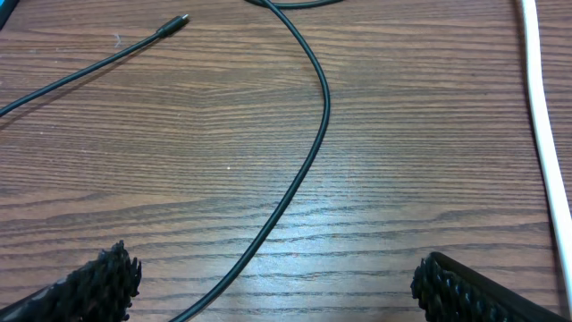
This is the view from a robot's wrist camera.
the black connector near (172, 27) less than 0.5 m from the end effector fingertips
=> yes
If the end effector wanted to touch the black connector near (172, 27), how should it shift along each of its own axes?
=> left: 0.102 m, up: 0.072 m, forward: 0.214 m
